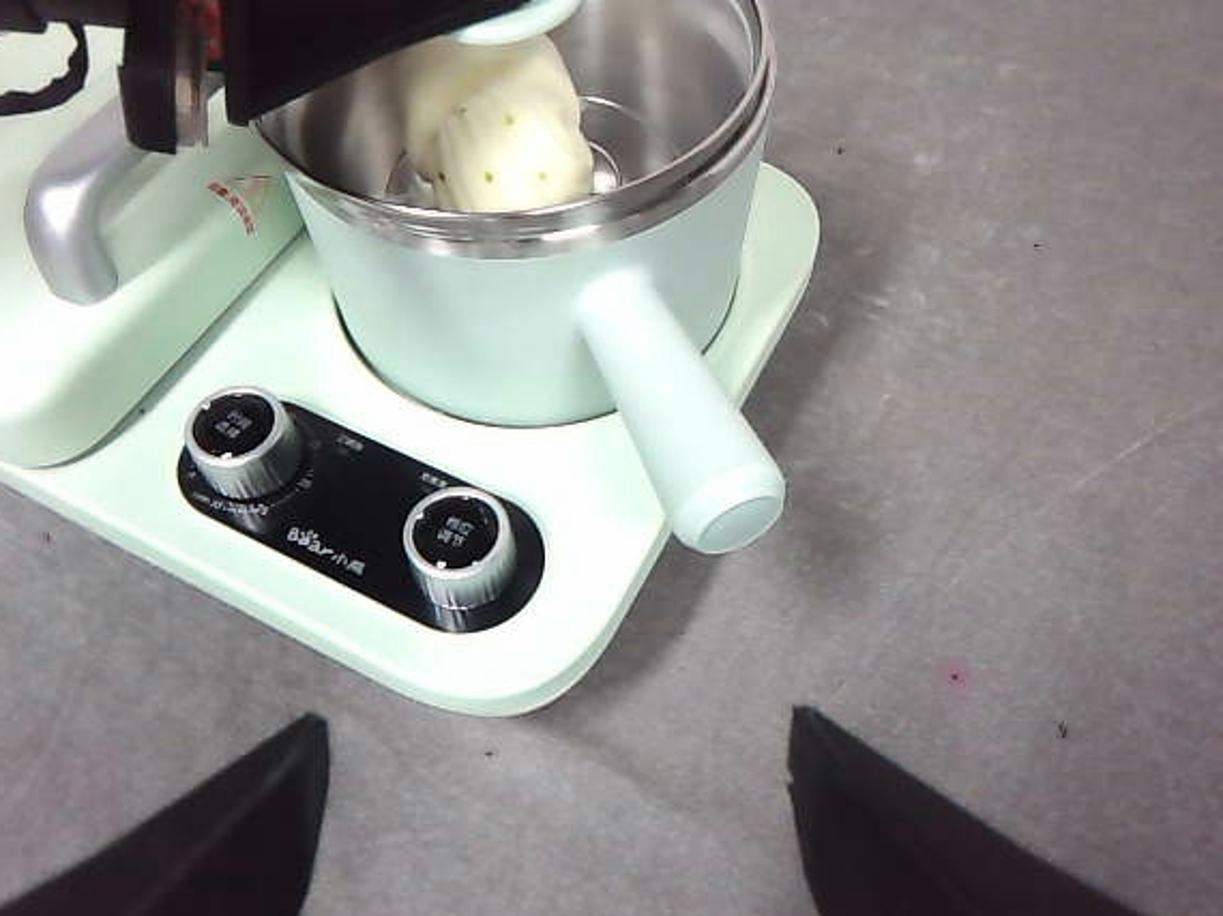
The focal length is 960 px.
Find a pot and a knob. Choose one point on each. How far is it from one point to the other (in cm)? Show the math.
Pot: pixel (567, 312), depth ~ 28.6 cm
Knob: pixel (458, 530), depth ~ 29.3 cm
Difference in the image plane ~ 7.3 cm
Depth difference = 29.3 - 28.6 = 0.7 cm
Total distance = sqrt(difference in the image plane**2 + depth difference**2) = sqrt(7.3**2 + 0.7**2) = 7.3 cm
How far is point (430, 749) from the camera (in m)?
0.335
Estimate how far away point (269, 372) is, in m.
0.353
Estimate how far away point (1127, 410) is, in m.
0.393
